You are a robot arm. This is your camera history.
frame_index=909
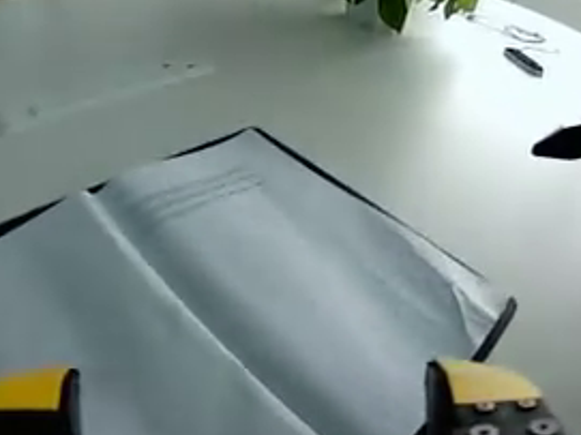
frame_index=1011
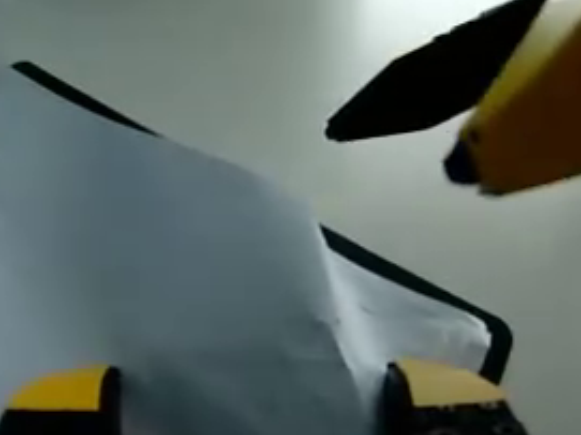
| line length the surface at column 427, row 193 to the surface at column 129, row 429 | 15.6 cm |
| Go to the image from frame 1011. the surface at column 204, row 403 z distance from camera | 11.7 cm |
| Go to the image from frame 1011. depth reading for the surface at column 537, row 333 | 15.3 cm |
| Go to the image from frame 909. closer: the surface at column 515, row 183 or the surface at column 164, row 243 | the surface at column 164, row 243 |
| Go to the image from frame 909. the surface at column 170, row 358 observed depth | 25.3 cm |
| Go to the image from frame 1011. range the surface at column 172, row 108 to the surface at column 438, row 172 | 14.1 cm |
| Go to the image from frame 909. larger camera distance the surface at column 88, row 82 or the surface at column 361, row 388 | the surface at column 88, row 82 |
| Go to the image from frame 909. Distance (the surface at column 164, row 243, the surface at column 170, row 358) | 9.3 cm |
